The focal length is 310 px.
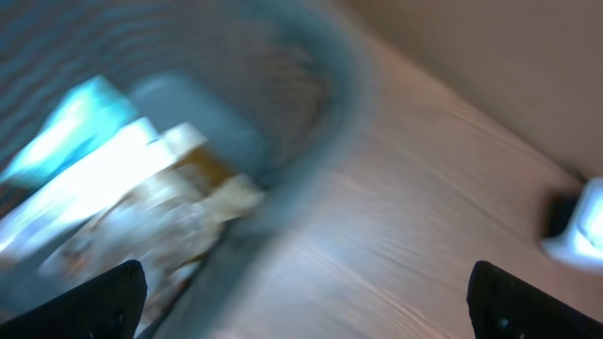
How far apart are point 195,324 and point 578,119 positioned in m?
0.675

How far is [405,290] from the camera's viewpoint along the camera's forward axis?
489 mm

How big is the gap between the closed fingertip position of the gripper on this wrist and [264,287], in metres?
0.390

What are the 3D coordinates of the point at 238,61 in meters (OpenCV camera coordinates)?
(-0.108, -0.184, 0.517)

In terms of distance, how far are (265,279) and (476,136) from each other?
0.457 meters

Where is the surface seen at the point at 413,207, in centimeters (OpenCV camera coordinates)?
(18.8, 6.4, 52.0)

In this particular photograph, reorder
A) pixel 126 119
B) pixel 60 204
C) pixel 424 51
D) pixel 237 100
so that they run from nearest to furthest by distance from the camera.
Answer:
pixel 60 204, pixel 126 119, pixel 237 100, pixel 424 51

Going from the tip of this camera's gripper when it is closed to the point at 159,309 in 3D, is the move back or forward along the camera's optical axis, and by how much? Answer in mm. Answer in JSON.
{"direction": "forward", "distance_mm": 300}

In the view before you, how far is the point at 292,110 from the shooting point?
0.517 meters

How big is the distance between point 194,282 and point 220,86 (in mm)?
303

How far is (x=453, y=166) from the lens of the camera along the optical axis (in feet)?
1.799

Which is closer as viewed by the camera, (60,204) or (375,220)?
(60,204)

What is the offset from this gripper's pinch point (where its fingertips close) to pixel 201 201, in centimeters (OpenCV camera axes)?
(-14.3, 1.0, 33.9)

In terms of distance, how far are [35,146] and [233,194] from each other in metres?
0.235

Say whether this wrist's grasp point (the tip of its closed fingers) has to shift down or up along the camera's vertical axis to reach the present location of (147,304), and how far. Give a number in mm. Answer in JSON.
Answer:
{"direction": "down", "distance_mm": 140}

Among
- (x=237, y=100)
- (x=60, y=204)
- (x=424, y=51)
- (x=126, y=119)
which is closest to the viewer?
(x=60, y=204)

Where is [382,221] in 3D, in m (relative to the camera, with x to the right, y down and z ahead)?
(0.131, 0.085, 0.505)

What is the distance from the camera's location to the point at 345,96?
0.539m

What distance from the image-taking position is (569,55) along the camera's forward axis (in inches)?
16.61

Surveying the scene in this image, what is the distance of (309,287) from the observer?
18.32 inches

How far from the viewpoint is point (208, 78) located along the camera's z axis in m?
0.494

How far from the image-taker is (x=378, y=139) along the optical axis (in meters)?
0.534

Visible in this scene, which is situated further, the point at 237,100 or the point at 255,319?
the point at 237,100

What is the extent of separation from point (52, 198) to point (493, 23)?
0.642 metres

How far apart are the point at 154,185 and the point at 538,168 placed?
674 mm

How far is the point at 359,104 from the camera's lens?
54.1 cm

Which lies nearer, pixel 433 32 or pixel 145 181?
pixel 145 181
